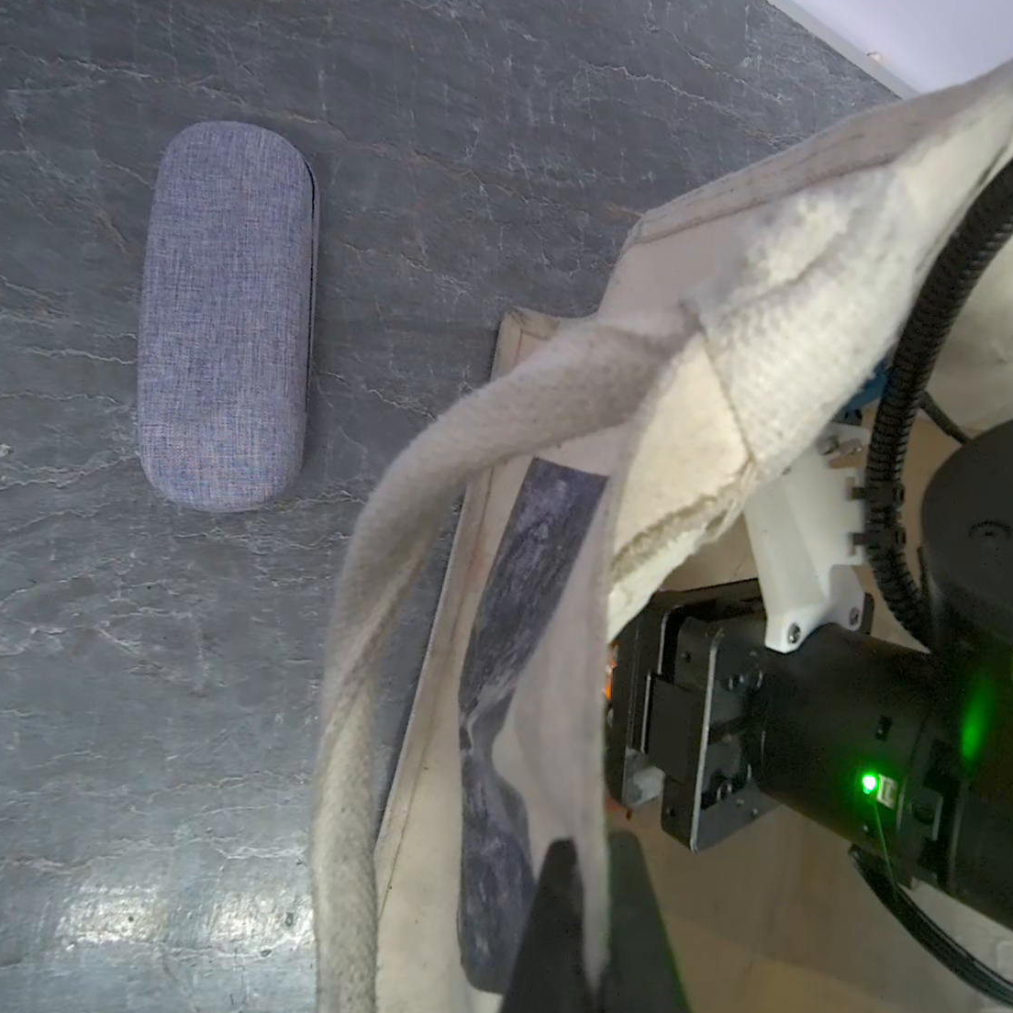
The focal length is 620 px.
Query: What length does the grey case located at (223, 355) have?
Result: 157 mm
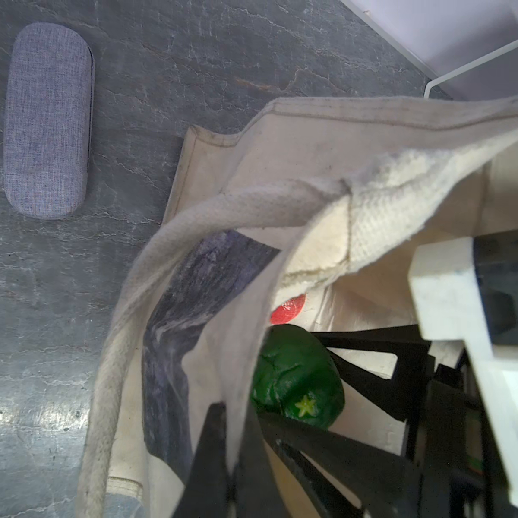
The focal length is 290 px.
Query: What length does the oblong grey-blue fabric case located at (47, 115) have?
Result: 158 mm
